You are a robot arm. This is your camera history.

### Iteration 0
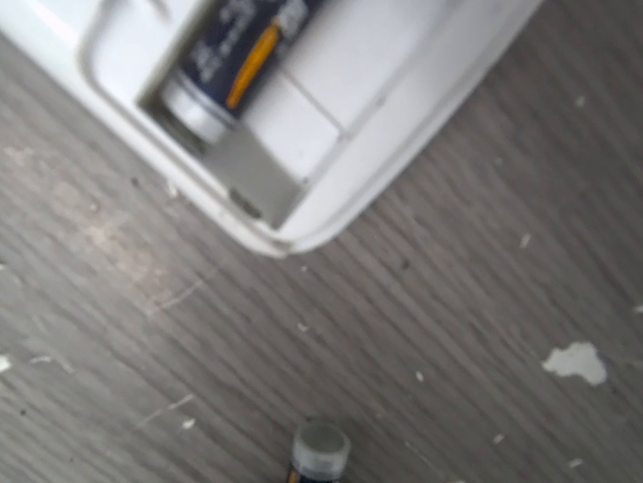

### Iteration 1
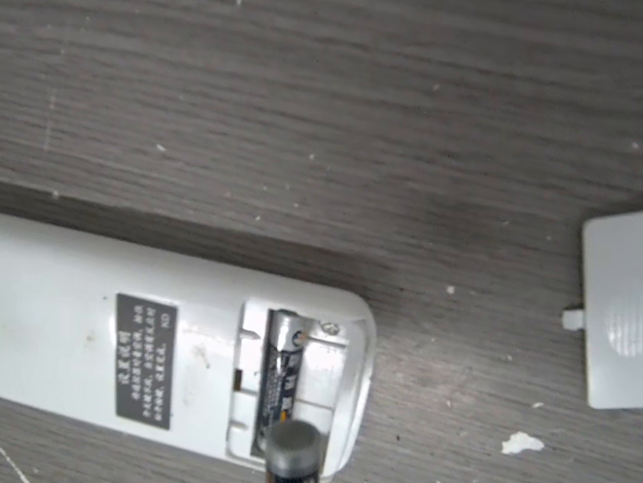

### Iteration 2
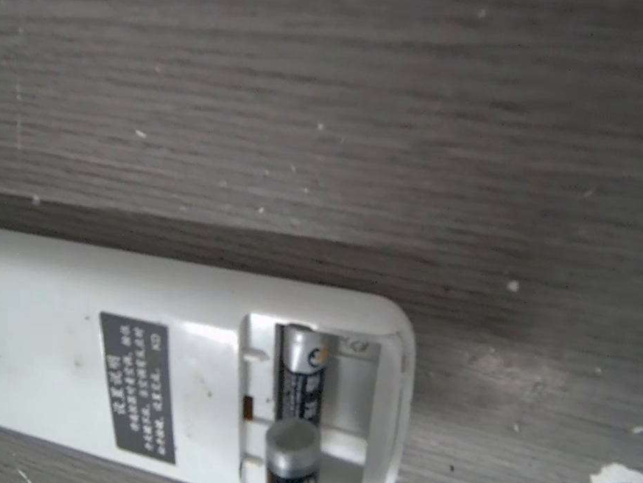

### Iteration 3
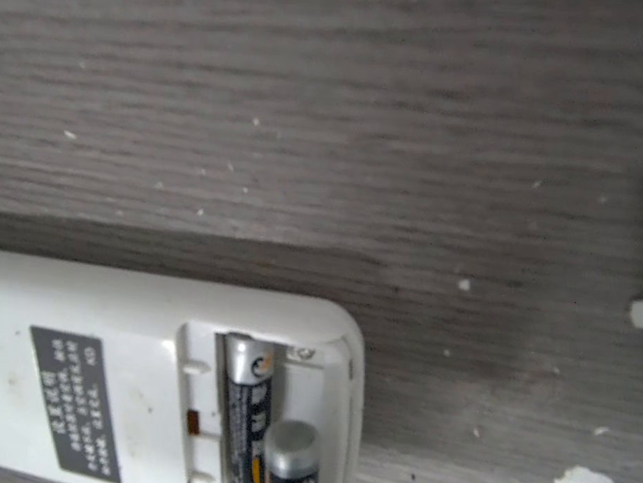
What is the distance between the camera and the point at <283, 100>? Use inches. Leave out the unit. 3.5
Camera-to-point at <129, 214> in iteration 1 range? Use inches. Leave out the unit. 5.2
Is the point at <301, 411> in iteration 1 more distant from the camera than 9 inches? No.
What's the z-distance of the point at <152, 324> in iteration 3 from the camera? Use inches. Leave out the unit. 3.5
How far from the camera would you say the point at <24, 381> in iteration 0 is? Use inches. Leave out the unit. 3.1
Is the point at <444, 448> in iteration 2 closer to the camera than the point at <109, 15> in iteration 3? No.
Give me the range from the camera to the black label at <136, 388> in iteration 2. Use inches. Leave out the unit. 4.1
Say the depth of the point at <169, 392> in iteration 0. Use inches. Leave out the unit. 3.2
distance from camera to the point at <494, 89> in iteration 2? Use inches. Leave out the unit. 3.5
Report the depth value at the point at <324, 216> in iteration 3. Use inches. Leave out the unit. 3.7
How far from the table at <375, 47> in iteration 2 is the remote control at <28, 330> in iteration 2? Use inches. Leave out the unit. 3.8
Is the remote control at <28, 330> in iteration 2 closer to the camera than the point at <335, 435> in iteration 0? No.
